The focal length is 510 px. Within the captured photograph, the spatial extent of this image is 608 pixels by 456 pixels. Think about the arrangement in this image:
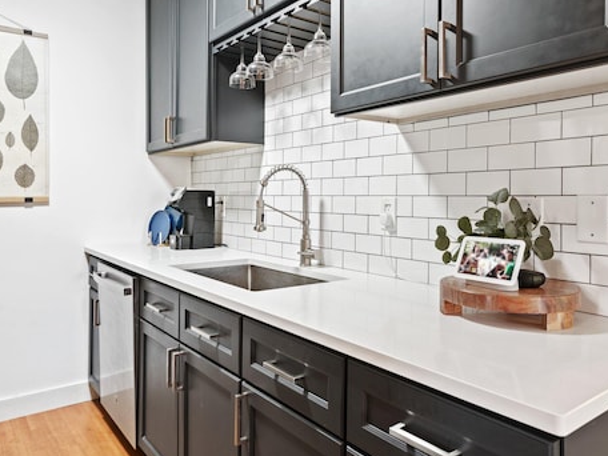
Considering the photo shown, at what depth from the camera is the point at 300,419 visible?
1.21 meters

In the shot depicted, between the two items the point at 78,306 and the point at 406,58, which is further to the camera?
the point at 78,306

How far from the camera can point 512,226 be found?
4.13 ft

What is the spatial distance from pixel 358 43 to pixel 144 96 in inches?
80.8

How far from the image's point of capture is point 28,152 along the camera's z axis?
9.08 feet

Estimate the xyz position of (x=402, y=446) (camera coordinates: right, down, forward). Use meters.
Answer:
(0.18, 0.41, 0.96)

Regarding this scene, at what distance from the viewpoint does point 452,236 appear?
1.59 meters

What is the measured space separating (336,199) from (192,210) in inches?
40.3

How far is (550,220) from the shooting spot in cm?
134

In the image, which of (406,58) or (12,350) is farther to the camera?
(12,350)

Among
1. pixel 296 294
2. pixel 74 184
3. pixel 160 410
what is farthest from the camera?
pixel 74 184

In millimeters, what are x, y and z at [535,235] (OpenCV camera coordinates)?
(635, 20, 1391)

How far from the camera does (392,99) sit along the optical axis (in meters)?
1.36

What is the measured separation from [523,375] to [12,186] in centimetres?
274

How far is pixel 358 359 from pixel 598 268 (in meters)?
0.67

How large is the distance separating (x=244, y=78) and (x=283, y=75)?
0.33 metres

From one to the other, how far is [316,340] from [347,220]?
0.94 metres

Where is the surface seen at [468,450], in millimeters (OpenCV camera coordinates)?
(270, 364, 841)

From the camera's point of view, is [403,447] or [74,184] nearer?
[403,447]

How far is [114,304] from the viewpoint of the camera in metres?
2.43

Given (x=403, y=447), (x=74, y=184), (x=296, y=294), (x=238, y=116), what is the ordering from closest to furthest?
(x=403, y=447), (x=296, y=294), (x=238, y=116), (x=74, y=184)

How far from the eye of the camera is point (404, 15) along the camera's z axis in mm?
1304

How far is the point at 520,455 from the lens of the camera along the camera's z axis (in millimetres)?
760
